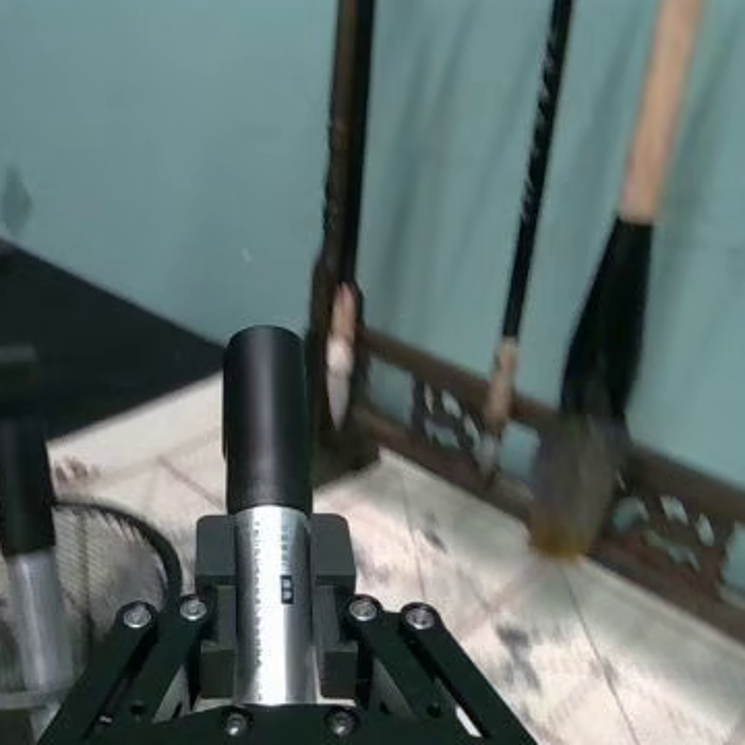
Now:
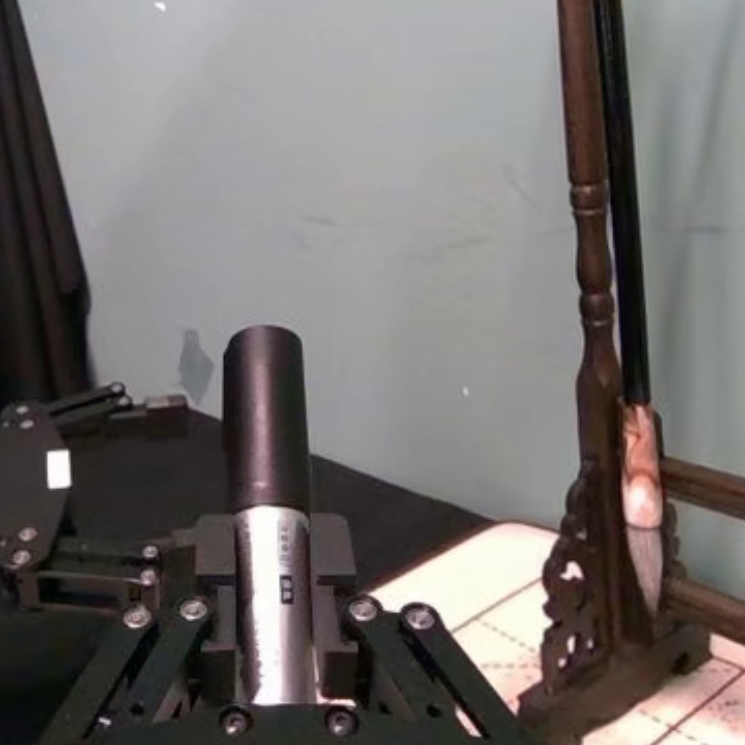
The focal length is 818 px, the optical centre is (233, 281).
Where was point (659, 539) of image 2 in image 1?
[348, 383]
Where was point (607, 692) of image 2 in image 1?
hidden
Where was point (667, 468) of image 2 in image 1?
[361, 333]
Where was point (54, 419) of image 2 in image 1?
out of view
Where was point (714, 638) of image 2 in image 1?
[385, 450]
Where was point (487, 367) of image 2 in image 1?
[264, 238]
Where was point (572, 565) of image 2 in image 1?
hidden
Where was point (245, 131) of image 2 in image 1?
out of view
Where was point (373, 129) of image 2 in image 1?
[198, 18]
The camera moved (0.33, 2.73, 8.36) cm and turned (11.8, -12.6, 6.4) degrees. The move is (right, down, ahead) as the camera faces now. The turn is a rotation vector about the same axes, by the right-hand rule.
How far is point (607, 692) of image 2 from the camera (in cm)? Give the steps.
Same point in image 1: hidden, so can't triangulate
Depth ~ 31.0 cm
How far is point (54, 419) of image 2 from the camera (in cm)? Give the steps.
Same point in image 1: out of view, so can't triangulate
Depth ~ 33.7 cm
